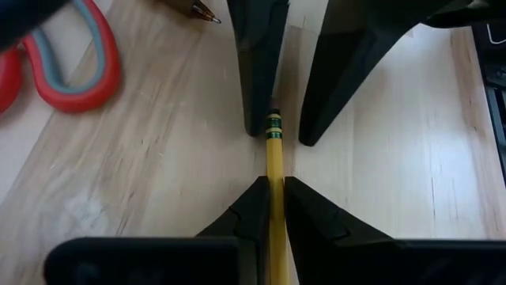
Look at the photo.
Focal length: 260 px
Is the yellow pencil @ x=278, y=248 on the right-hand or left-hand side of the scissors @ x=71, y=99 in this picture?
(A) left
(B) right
B
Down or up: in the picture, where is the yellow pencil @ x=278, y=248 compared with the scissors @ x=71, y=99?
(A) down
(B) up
A
